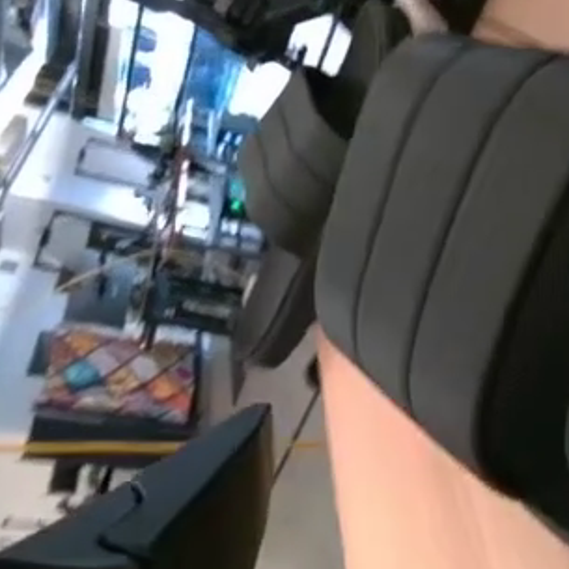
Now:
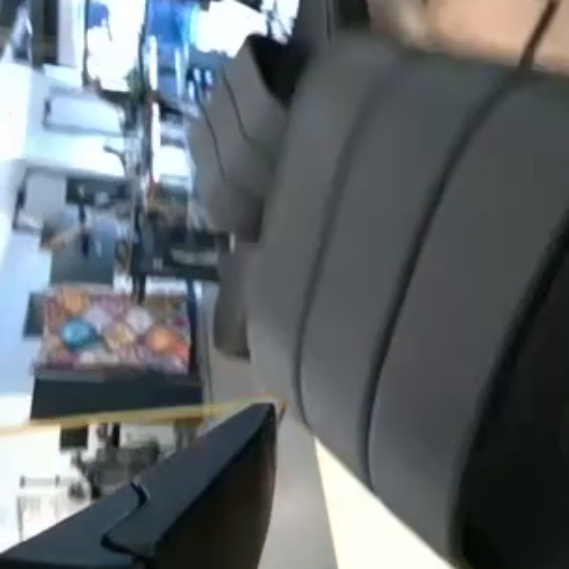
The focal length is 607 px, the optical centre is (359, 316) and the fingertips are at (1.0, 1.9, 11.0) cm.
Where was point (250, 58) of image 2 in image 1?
[304, 85]
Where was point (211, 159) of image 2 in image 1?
[259, 178]
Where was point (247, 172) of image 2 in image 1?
[291, 182]
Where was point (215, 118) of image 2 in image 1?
[266, 139]
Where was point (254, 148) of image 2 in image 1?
[300, 161]
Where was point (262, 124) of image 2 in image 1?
[309, 143]
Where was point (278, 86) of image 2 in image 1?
[326, 111]
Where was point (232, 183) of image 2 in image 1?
[276, 192]
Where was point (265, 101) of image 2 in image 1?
[314, 123]
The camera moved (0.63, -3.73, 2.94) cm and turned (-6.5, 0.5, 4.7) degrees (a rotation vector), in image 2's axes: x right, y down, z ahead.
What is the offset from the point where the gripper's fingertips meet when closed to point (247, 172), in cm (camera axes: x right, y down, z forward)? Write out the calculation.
Same point in image 1: (291, 182)
Lens distortion: small
Without the rotation = (291, 182) rotated by (6.5, -0.5, -4.7) degrees = (269, 114)
Disparity in y = 114 - 172 = -58 px
Pixels from centre = 114 - 316 = -202 px
Depth = (focal length · move down - pixels from centre · move ahead) / disparity = (607 · (-3.73) - (-202) · 2.94) / (-58) = (-2264.11 - (-593.88)) / (-58) = -1670.23 / (-58) = 28.8 cm
Right of the camera = (x - centre x) · depth / focal length = (247 - 359) · 28.8 / 607 = -5.3 cm
Down from the camera = (y - centre y) · depth / focal length = (172 - 316) · 28.8 / 607 = -6.8 cm
Offset = (right, down, depth) - fingertips = (-5.3, -6.8, 28.8) - (1.0, 1.9, 11.0) = (-6.3, -8.7, 17.8) cm
If I closed now, would that point be between the fingertips? no
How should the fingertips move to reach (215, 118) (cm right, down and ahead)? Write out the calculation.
Same point in image 1: (266, 139)
Lens distortion: small
Without the rotation = (266, 139) rotated by (6.5, -0.5, -4.7) degrees = (239, 70)
Disparity in y = 70 - 118 = -48 px
Pixels from centre = 70 - 316 = -246 px
Depth = (focal length · move down - pixels from centre · move ahead) / disparity = (607 · (-3.73) - (-246) · 2.94) / (-48) = (-2264.11 - (-723.24)) / (-48) = -1540.87 / (-48) = 32.1 cm
Right of the camera = (x - centre x) · depth / focal length = (215 - 359) · 32.1 / 607 = -7.6 cm
Down from the camera = (y - centre y) · depth / focal length = (118 - 316) · 32.1 / 607 = -10.5 cm
Offset = (right, down, depth) - fingertips = (-7.6, -10.5, 32.1) - (1.0, 1.9, 11.0) = (-8.6, -12.4, 21.1) cm
If I closed now, would that point be between the fingertips? no
